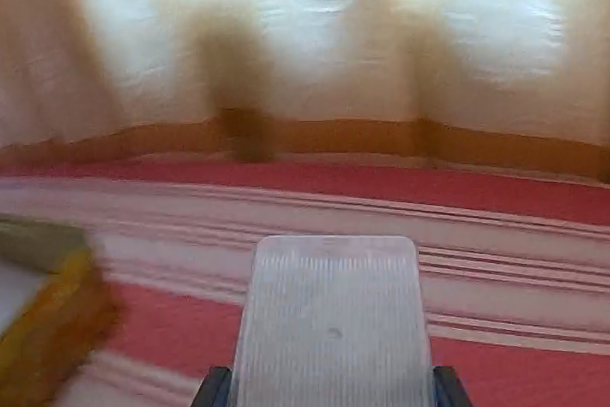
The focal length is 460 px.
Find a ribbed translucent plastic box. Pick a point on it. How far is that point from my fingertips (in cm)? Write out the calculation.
Where the fingertips would meet: pixel (332, 385), depth ≈ 12.9 cm
Ribbed translucent plastic box: pixel (333, 396), depth ≈ 10.8 cm
Ahead = object depth - fingertip depth = 10.8 - 12.9 = -2.1 cm
Right of the fingertips ≈ 0.0 cm
Down from the fingertips ≈ -0.3 cm
Total distance = √(ahead² + right² + down²) = √((-2.1)² + 0.0² + (-0.3)²) = 2.1 cm
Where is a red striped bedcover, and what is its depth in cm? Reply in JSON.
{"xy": [604, 366], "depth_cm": 18.6}
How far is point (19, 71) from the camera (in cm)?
34.9
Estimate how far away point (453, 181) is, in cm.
32.6
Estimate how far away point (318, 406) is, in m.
0.106
